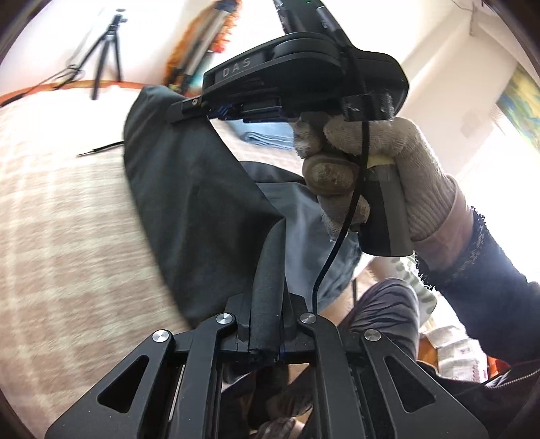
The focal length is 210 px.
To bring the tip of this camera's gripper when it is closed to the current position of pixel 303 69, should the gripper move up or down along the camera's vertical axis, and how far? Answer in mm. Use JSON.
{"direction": "up", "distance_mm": 104}

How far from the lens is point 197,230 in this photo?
16.1 cm

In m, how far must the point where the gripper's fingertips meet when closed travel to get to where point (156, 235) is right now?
0.119

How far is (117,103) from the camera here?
0.868ft

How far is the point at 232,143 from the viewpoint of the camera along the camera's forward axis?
408mm

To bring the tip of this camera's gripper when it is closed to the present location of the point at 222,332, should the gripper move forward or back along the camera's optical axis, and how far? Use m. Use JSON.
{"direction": "back", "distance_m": 0.057}

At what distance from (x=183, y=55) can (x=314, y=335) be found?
0.563 m

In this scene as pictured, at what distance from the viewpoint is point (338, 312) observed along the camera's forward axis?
2.581ft

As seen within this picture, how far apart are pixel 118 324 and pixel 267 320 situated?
0.506 feet

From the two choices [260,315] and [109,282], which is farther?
[109,282]

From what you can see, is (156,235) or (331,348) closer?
(331,348)

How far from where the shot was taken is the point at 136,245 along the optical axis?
19.6 cm

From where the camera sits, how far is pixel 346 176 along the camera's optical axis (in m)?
0.113

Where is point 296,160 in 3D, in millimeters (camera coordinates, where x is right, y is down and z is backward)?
(76, -163, -528)

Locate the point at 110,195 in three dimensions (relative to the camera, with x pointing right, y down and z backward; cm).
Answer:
(-20.1, -3.4, -20.8)

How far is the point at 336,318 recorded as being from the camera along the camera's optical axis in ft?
2.499

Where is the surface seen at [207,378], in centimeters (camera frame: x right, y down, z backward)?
(-1.7, 4.5, -4.6)

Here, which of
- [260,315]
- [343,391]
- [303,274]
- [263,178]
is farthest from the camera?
[263,178]

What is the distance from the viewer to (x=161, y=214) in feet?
0.577

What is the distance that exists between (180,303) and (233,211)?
10.3cm

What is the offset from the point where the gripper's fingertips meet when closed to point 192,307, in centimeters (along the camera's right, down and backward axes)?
(-6.6, 4.1, -3.6)

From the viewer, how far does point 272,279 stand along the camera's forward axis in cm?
9.9

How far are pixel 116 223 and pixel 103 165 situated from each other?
0.111m

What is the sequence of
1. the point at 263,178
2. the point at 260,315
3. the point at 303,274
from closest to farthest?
the point at 260,315 < the point at 303,274 < the point at 263,178

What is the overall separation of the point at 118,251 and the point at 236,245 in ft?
0.452

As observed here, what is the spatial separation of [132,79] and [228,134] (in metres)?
0.308

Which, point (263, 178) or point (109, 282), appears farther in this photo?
point (263, 178)
